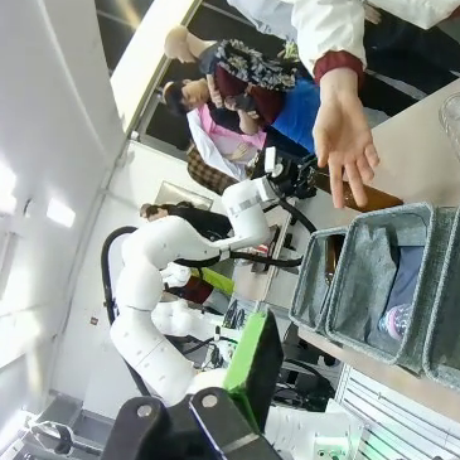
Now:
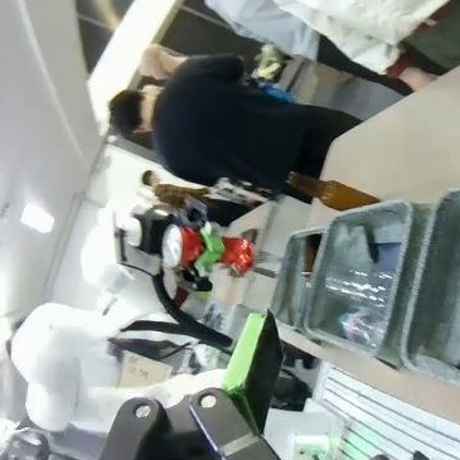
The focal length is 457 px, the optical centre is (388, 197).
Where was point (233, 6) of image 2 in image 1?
[253, 3]
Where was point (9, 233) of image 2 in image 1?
[31, 228]
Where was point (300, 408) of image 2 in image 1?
[322, 408]
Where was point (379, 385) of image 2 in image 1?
[400, 390]
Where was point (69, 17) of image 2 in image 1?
[91, 13]
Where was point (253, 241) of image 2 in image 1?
[277, 238]
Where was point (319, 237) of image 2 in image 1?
[341, 237]
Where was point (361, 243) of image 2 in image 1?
[382, 246]
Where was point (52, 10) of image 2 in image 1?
[72, 8]
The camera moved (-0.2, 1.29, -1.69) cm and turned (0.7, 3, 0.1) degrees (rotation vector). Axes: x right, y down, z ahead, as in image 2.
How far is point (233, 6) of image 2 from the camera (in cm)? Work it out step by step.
Same point in image 1: (253, 3)
Lens distortion: too large to triangulate
Estimated depth ~ 159.9 cm
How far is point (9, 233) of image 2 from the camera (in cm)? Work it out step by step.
Same point in image 1: (31, 228)
Lens distortion: too large to triangulate
Estimated depth ~ 293.0 cm
